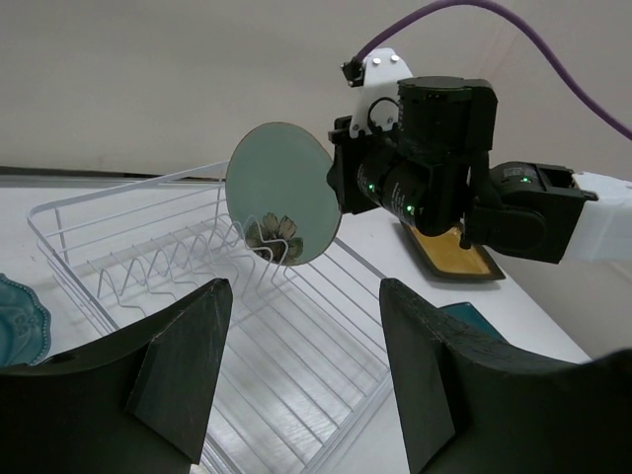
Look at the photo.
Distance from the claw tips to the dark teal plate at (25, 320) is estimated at 407 mm.
